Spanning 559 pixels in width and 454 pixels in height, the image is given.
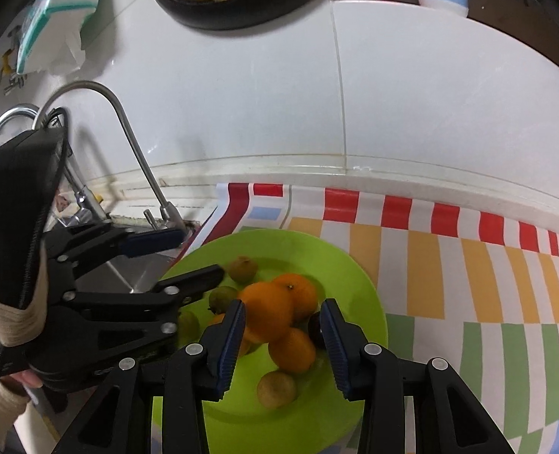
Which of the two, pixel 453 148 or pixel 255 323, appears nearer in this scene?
pixel 255 323

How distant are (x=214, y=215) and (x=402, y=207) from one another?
252 mm

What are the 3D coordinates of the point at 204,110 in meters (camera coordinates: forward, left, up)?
(0.277, 0.101, 0.159)

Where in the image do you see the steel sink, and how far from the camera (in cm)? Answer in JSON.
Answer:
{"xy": [127, 273], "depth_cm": 45.2}

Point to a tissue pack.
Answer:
(57,23)

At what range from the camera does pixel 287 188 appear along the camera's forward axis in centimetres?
30.0

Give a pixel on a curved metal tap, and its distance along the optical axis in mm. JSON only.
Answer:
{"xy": [127, 133], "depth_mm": 211}

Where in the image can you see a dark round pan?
(241, 0)

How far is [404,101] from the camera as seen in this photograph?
0.638 ft

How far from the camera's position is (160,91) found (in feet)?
0.879

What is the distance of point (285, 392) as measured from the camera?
0.400 feet

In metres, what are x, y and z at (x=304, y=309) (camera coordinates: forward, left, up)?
(0.167, -0.019, -0.062)

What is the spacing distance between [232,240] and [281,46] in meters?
0.221

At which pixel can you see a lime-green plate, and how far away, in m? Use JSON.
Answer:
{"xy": [339, 269], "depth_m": 0.199}

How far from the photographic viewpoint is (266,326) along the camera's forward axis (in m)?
0.139

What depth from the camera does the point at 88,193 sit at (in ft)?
1.207

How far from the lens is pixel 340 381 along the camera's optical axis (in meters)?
0.063

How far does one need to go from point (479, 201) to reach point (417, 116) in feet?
0.438

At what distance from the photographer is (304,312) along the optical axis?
0.547ft

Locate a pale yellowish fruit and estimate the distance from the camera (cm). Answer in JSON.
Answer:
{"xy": [276, 390], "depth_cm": 12.2}

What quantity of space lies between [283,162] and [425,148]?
0.180m

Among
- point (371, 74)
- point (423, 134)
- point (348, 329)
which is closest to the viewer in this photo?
point (348, 329)

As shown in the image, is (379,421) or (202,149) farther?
(202,149)
